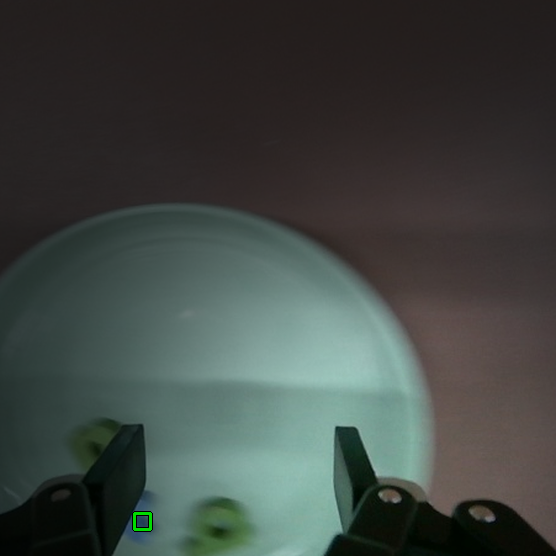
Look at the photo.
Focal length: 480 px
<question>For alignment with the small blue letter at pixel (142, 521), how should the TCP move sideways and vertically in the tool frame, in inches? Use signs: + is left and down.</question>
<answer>[1.9, 2.2]</answer>
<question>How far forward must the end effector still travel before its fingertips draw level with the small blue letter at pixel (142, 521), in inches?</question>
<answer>2.2</answer>
